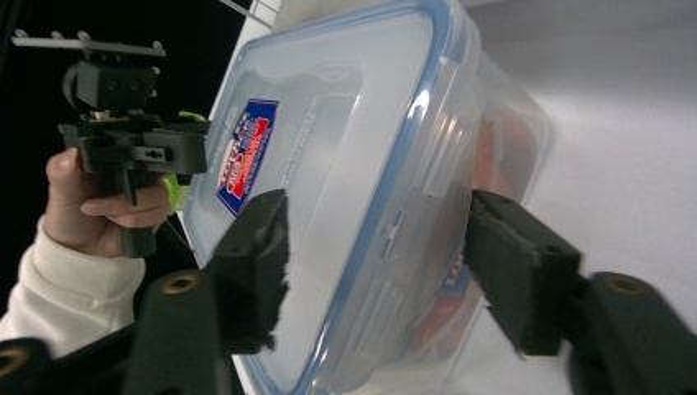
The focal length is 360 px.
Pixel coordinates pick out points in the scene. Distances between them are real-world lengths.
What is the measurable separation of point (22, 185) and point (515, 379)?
1244mm

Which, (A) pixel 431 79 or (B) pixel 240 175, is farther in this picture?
(B) pixel 240 175

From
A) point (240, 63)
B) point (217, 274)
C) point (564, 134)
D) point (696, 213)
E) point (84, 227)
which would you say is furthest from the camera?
point (84, 227)

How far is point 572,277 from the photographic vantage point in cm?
6.5

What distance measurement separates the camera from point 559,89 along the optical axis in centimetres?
13.0

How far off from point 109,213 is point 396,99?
0.255 meters

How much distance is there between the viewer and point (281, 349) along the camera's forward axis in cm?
10.2

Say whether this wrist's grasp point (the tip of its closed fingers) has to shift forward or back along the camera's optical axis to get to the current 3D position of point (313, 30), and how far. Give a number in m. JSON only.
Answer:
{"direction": "forward", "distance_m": 0.031}

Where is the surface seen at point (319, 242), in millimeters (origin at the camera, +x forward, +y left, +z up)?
(90, 7, -11)

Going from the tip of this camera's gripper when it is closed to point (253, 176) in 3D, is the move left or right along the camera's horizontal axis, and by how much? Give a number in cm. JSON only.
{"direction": "left", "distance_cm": 4.8}

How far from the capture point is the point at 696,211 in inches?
3.67

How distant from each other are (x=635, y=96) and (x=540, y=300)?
0.087 meters

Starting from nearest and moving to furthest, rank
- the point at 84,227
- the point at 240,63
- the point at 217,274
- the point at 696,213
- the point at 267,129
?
1. the point at 217,274
2. the point at 696,213
3. the point at 267,129
4. the point at 240,63
5. the point at 84,227

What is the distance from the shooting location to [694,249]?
92 millimetres

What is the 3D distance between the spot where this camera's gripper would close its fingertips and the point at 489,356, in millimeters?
66

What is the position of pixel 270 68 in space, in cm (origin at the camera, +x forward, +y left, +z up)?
(17.2, 3.7, 6.2)

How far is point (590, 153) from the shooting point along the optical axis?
11.6cm

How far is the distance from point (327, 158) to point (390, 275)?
4.0 cm

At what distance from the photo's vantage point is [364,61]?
0.108 meters

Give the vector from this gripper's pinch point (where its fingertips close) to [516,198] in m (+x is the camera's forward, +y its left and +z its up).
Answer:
(0.015, -0.052, 0.006)

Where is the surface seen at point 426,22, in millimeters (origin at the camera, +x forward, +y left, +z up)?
(90, -20, 44)

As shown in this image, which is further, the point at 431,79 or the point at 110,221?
the point at 110,221

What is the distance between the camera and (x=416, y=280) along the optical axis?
95mm

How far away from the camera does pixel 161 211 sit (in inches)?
11.25

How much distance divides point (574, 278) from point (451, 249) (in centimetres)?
3.0

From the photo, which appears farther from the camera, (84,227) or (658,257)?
(84,227)

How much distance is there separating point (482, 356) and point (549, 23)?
129 millimetres
